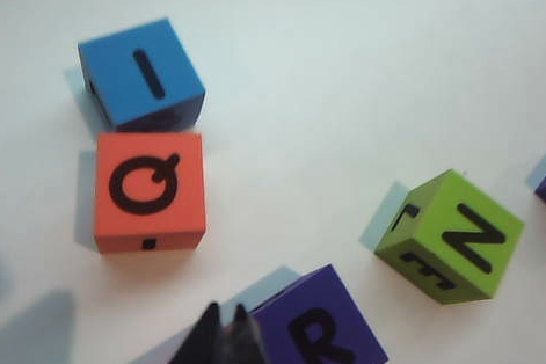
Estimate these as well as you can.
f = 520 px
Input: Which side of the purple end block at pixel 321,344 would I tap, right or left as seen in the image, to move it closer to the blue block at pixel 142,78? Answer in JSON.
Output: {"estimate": "right"}
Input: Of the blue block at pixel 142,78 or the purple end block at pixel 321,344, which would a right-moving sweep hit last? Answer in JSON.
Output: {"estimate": "the purple end block"}
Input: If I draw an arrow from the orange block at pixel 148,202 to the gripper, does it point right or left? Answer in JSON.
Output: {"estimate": "right"}
